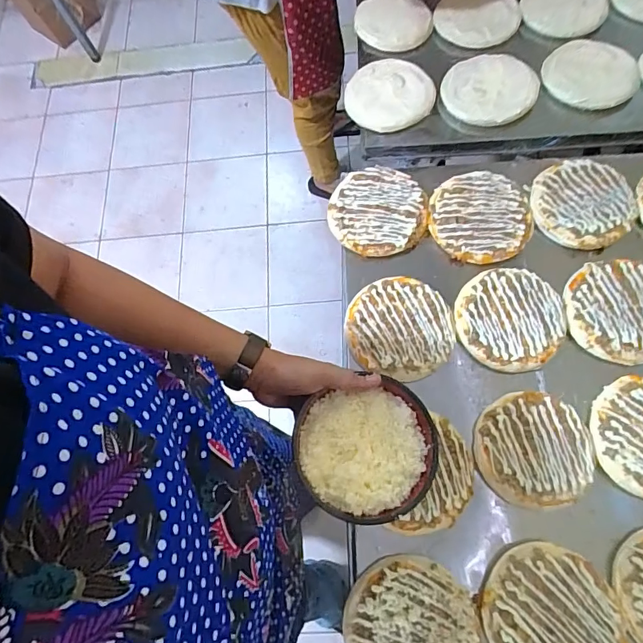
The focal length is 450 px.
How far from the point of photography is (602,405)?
58.6 centimetres

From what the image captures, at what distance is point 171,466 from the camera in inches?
8.61

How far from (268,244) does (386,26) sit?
0.843 m

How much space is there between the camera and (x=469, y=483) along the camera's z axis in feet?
1.836

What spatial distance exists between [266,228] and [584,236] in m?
1.149

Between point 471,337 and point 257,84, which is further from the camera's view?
point 257,84

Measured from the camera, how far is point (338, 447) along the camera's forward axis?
451 mm

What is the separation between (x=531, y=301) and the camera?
0.631 m

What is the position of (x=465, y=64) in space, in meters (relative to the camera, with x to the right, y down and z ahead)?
(0.263, -0.467, 0.812)

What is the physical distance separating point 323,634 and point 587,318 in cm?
106.5

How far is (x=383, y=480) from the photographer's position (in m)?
0.446

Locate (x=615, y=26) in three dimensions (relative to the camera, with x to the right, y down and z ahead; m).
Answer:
(0.562, -0.564, 0.852)

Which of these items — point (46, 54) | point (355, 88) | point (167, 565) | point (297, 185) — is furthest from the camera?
point (46, 54)

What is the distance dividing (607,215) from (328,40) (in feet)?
2.471

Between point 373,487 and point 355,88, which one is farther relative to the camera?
point 355,88

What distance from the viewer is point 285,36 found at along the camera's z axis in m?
0.965

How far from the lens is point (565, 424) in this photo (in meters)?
0.574

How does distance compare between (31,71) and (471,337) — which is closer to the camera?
(471,337)

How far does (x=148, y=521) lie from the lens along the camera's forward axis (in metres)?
0.193

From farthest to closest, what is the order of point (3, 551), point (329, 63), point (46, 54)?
point (46, 54)
point (329, 63)
point (3, 551)

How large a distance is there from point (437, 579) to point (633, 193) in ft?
2.022

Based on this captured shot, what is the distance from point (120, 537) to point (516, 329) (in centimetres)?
56.6

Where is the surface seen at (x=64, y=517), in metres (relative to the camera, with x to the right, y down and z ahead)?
(-0.097, 0.074, 0.168)
